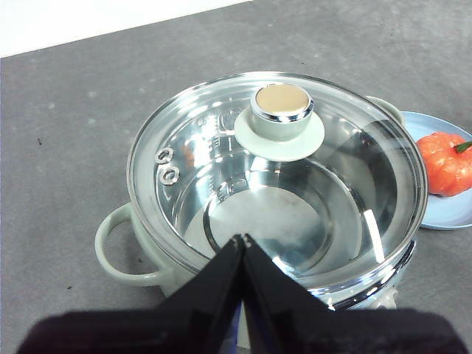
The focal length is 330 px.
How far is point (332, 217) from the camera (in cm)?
35.7
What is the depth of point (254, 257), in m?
0.107
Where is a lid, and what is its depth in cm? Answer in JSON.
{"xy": [333, 212], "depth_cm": 35.6}
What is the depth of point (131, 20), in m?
0.704
